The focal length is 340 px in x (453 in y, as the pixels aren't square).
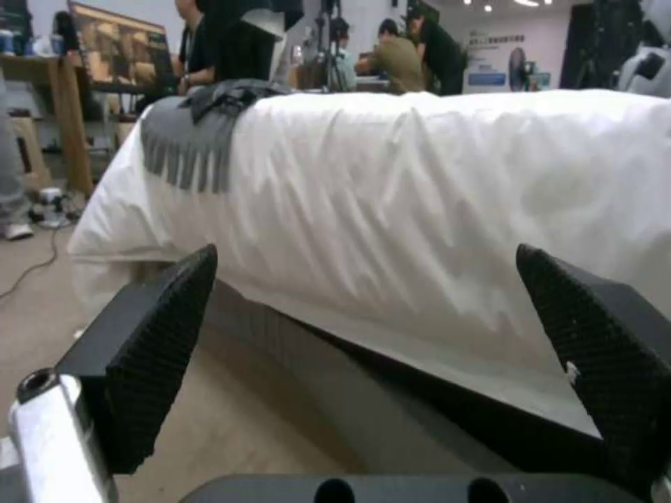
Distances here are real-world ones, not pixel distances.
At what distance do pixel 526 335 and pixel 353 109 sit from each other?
1.233ft

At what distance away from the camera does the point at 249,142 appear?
0.705m

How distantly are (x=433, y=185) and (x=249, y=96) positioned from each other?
461 mm

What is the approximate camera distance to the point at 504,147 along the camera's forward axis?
437mm

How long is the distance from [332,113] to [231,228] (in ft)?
0.979

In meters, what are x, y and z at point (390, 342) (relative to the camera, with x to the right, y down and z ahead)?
(0.085, 0.112, 0.546)

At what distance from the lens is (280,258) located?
2.154ft

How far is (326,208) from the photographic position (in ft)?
1.952

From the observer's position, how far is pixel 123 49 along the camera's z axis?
6.806 feet

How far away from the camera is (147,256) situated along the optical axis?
1030 mm

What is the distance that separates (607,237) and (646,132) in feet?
0.306

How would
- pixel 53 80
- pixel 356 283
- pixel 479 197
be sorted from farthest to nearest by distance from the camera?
pixel 53 80
pixel 356 283
pixel 479 197

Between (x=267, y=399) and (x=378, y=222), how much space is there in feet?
1.652

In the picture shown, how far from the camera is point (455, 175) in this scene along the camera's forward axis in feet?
1.542

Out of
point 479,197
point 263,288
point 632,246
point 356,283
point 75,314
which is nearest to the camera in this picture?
point 632,246

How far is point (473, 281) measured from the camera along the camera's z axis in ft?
1.493

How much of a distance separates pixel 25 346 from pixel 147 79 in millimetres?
1593

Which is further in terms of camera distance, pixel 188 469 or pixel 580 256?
pixel 188 469

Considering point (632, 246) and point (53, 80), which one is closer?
point (632, 246)

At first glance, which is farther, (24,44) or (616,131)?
(24,44)

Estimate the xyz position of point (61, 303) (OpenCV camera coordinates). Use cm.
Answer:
(-103.0, 15.2, 127.0)

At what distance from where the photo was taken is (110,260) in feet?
3.359

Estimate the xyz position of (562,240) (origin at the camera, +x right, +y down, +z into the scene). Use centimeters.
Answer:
(26.1, -0.8, 39.4)
